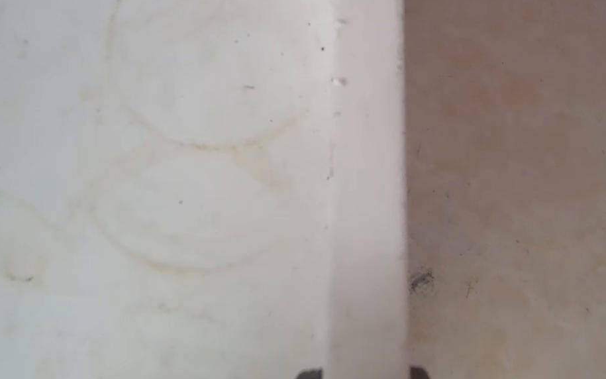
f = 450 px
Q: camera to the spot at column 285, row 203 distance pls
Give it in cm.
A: 11.5 cm.
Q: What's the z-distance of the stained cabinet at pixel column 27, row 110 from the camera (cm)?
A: 13.0 cm.
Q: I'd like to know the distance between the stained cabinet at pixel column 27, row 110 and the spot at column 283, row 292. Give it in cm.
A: 8.4 cm.
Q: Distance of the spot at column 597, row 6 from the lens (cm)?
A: 40.9 cm.
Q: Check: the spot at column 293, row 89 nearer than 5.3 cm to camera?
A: No.
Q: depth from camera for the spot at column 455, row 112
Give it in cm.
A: 39.1 cm.
